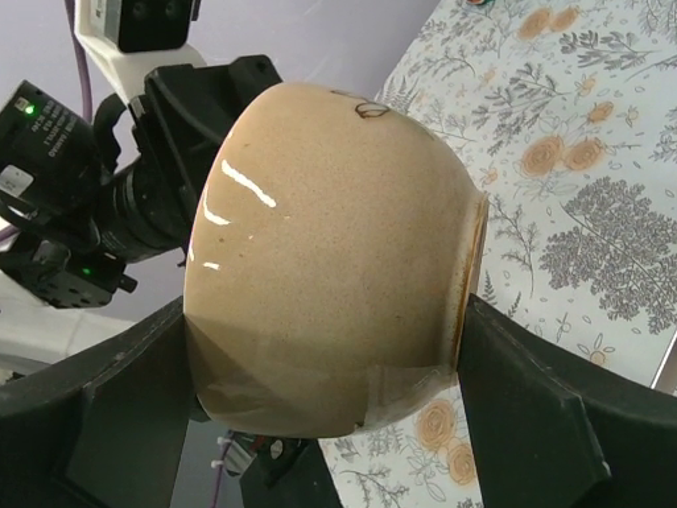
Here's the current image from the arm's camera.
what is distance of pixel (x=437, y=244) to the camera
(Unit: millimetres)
126 millimetres
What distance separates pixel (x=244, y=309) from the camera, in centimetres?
12.1 centimetres
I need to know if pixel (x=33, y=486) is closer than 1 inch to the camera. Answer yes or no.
No
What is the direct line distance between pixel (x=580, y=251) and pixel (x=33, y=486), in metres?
0.368 metres
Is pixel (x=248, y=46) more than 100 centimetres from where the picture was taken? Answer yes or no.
No
